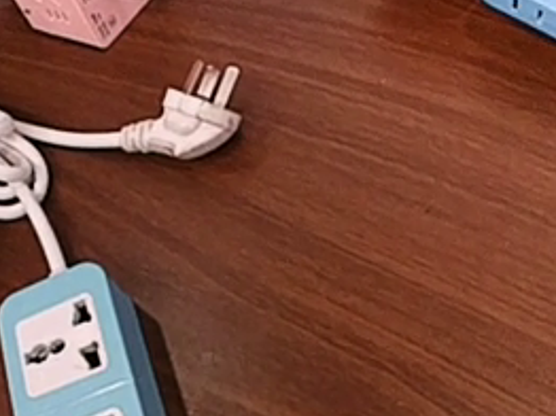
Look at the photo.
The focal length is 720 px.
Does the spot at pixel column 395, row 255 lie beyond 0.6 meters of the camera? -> nope
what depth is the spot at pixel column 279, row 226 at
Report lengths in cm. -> 30 centimeters
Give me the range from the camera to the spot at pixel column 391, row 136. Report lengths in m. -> 0.32 meters
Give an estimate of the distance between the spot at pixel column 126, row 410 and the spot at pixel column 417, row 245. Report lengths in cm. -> 13 centimeters
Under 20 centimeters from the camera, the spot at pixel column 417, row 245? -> nope
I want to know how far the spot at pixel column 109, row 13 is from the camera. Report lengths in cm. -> 38 centimeters
